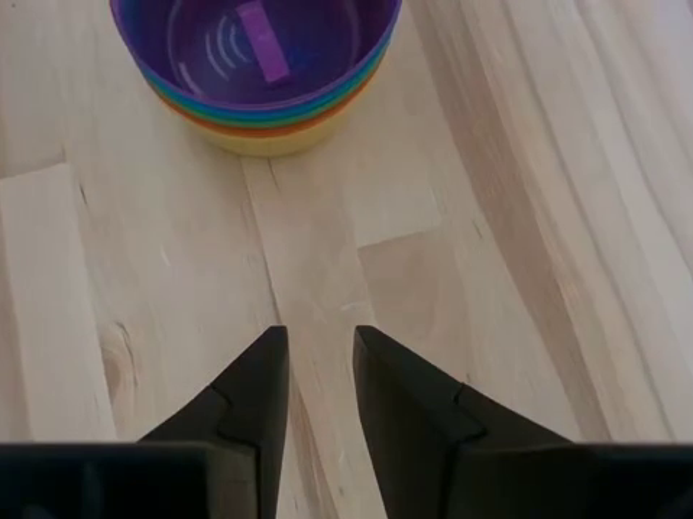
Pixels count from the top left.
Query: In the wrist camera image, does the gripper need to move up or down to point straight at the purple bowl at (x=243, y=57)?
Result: Up.
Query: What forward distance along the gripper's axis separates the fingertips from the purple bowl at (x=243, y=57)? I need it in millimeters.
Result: 155mm.
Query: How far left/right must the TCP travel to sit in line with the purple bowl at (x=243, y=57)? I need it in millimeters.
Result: Left 31mm.
